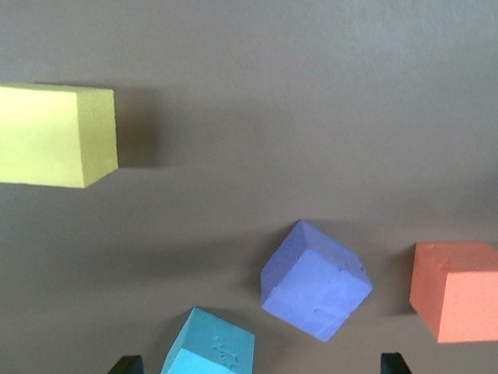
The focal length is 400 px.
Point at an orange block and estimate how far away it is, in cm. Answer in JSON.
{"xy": [468, 290], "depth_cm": 29.7}
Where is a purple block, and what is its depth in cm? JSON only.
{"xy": [315, 279], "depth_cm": 29.0}
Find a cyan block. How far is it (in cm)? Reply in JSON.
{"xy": [204, 366], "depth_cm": 30.9}
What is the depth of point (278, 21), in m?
0.287
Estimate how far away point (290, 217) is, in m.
0.335
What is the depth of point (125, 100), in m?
0.300
